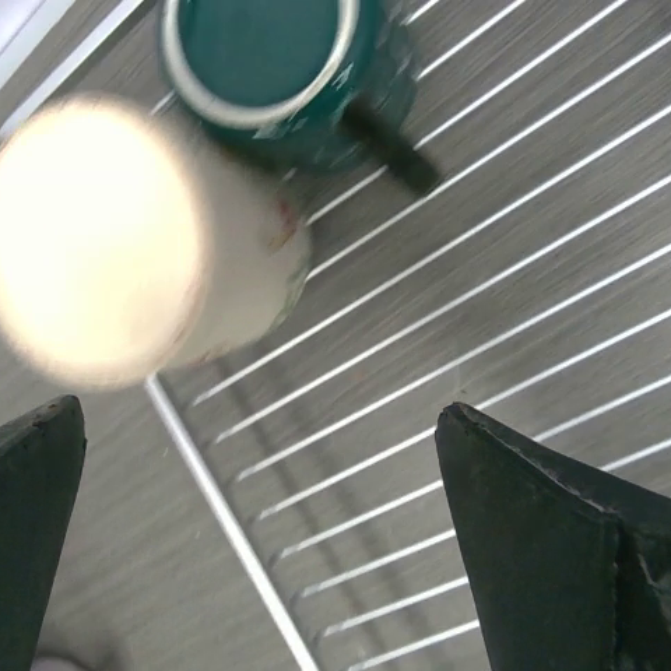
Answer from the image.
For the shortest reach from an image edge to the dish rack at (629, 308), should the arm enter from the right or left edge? right
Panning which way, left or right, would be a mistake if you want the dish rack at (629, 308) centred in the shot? left
